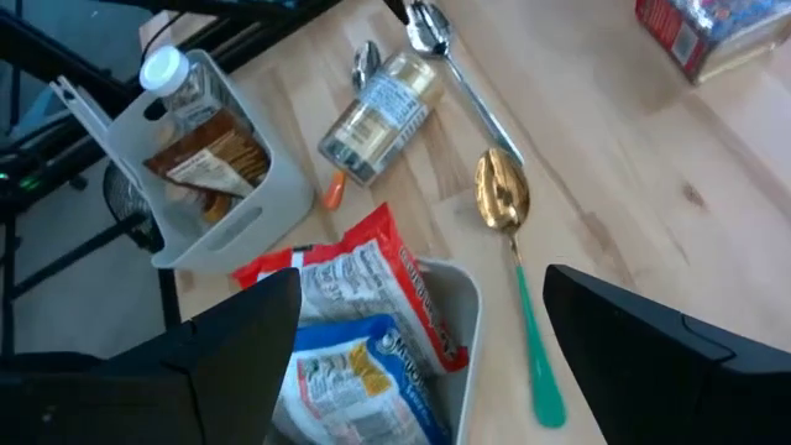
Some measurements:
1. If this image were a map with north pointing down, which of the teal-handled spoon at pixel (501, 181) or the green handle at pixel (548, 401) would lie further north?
The green handle.
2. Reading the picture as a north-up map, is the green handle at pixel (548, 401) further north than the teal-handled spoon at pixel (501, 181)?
No.
